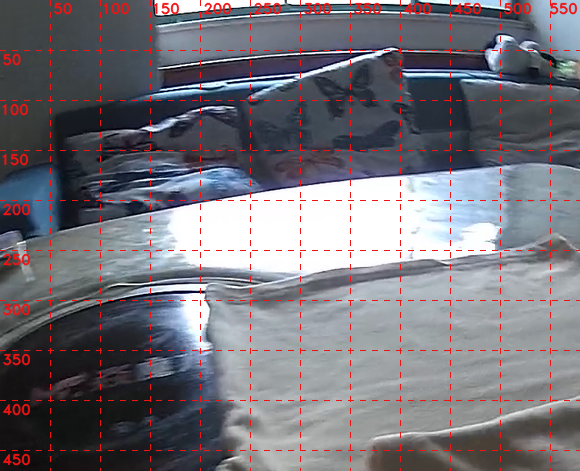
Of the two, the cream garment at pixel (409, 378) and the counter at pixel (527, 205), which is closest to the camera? cream garment
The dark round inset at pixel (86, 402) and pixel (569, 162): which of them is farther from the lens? pixel (569, 162)
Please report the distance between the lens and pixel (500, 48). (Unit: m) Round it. 2.4
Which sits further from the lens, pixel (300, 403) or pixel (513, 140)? pixel (513, 140)
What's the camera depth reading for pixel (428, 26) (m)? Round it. 2.9
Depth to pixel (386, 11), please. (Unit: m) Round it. 2.9
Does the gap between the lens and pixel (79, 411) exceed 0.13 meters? yes
